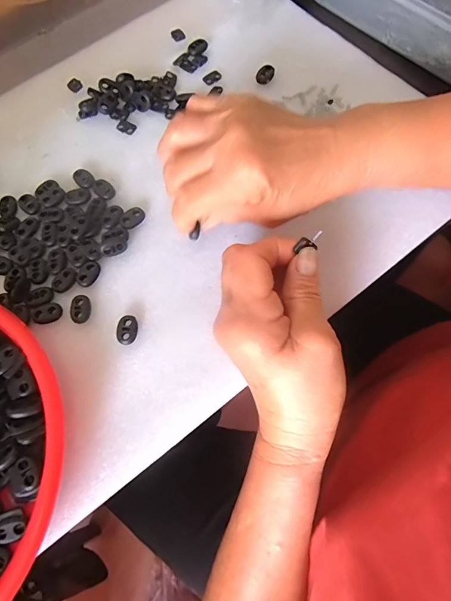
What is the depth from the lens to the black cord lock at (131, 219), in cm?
31.9
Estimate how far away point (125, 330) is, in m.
0.283
